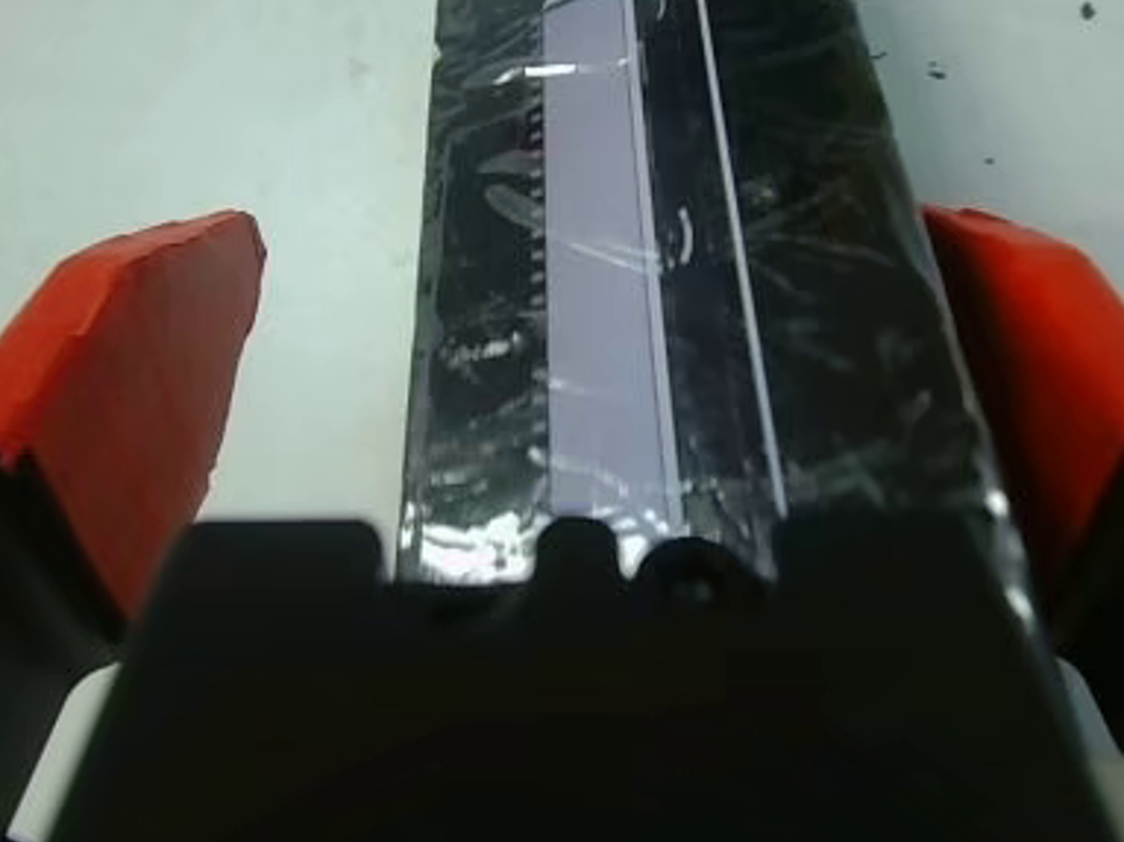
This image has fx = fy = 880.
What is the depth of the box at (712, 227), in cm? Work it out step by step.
True size ≈ 5.5 cm
Edge pixels: (415, 317), (904, 170)
Size in pixels = √((904 - 415)² + (317 - 170)²) = 511 px
Depth = focal length × true size / size in pixels = 880 × 5.5 / 511 = 9.5 cm
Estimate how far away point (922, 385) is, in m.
0.080
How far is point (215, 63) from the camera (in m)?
0.168
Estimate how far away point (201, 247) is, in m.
0.104
